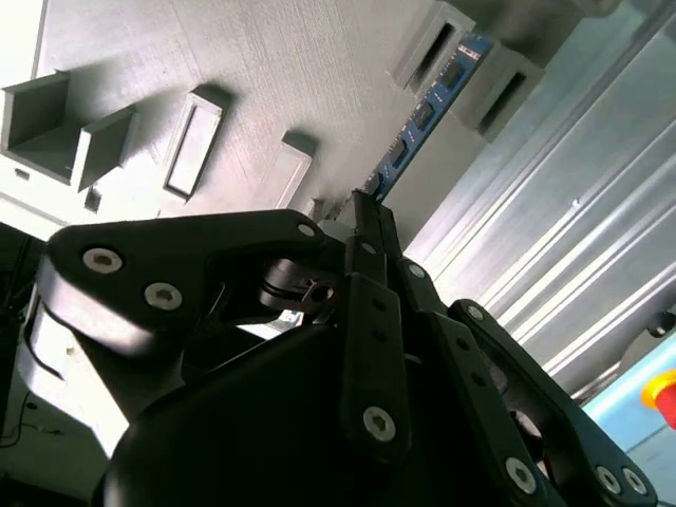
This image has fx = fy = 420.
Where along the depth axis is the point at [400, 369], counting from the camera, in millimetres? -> Close to 80 millimetres.
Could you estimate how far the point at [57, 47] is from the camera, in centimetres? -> Estimated at 19.4 centimetres.
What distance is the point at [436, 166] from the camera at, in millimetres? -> Maybe 216 millimetres.
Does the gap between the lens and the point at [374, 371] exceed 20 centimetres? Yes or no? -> No
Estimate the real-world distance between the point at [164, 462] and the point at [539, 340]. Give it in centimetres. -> Best guess: 28.1 centimetres.
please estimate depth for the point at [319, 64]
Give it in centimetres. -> About 19.2 centimetres.
